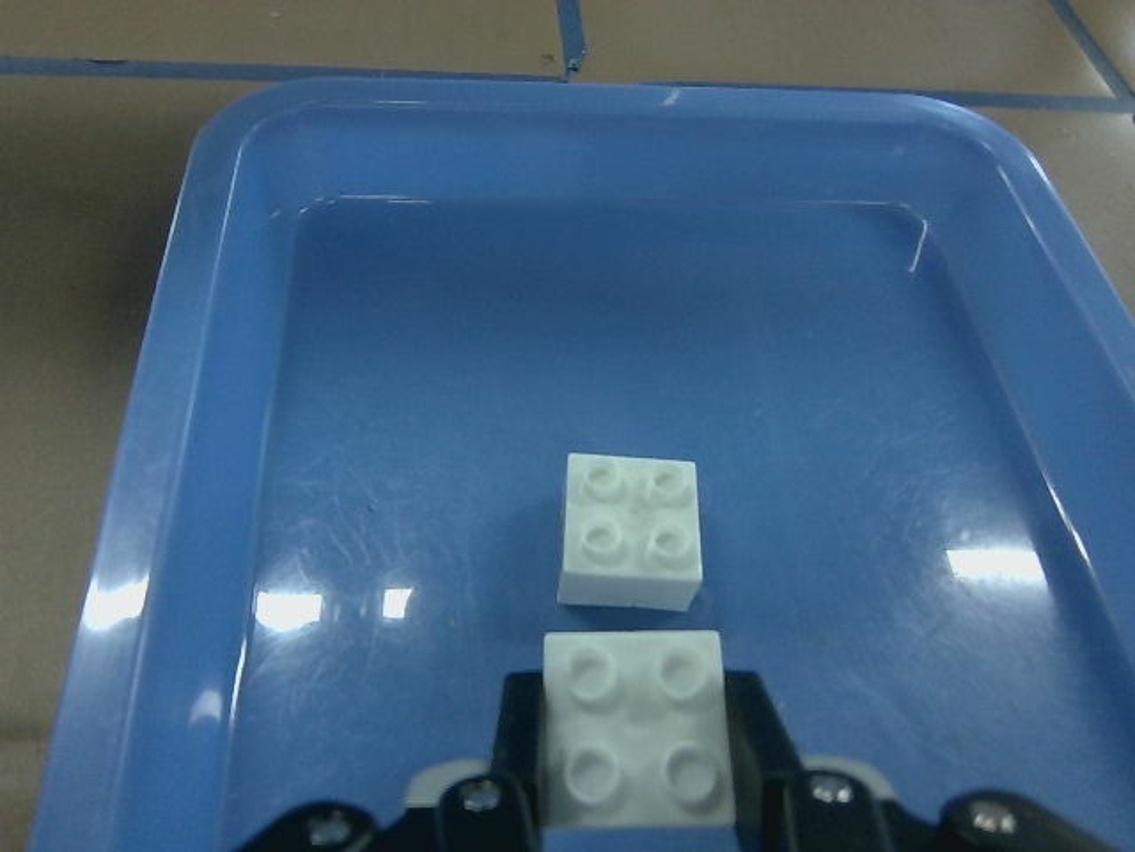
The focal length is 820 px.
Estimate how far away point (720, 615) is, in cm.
20.5
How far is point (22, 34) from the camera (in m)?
0.31
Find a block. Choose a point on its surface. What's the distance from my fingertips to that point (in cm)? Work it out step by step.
Where the fingertips would meet: pixel (631, 723), depth ≈ 16.0 cm
Block: pixel (635, 737), depth ≈ 14.0 cm
Ahead = object depth − fingertip depth = 14.0 − 16.0 = -2.0 cm
Right of the fingertips ≈ -0.1 cm
Down from the fingertips ≈ -0.5 cm
Total distance = √(ahead² + right² + down²) = √((-2.0)² + (-0.1)² + (-0.5)²) = 2.1 cm
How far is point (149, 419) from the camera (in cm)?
18.9
